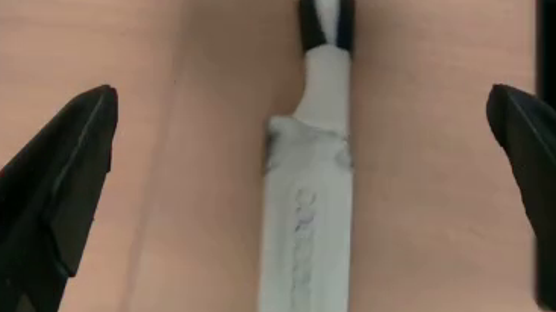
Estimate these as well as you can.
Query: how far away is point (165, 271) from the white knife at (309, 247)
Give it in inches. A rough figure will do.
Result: 3 in.
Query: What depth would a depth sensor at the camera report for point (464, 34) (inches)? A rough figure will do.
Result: 10 in.
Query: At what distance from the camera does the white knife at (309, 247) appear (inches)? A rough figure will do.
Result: 9 in.
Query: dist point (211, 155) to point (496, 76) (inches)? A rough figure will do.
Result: 6 in.
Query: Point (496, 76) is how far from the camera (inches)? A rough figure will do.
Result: 10 in.
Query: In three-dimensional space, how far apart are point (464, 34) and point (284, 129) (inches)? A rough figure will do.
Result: 4 in.
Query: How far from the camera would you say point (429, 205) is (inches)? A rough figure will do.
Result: 10 in.
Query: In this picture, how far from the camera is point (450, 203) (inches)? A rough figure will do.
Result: 10 in.
